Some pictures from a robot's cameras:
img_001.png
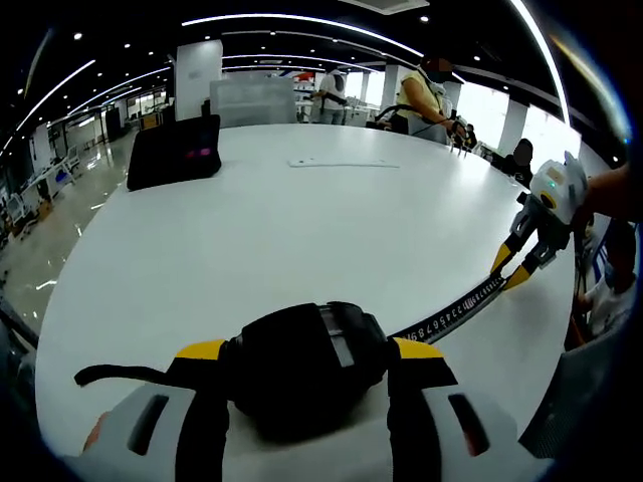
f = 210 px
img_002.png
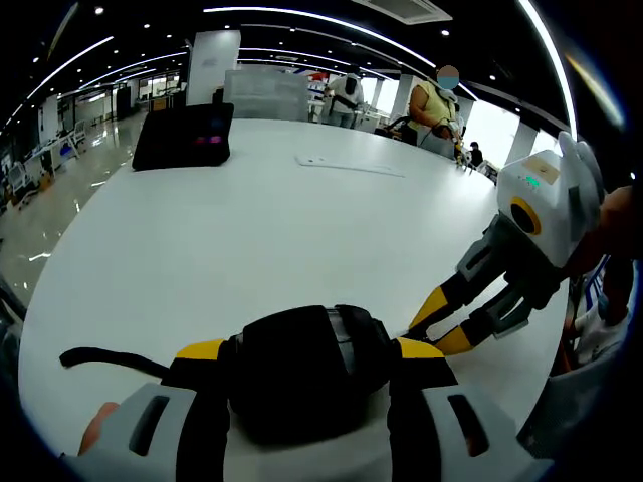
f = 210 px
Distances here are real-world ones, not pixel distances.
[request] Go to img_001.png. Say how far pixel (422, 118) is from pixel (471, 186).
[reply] 37.3 in.
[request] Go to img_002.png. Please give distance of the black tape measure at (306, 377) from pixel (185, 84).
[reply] 229.4 in.
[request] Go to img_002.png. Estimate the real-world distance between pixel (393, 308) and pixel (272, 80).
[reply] 46.0 in.
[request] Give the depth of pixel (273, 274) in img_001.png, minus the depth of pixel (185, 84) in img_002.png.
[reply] -117.2 in.
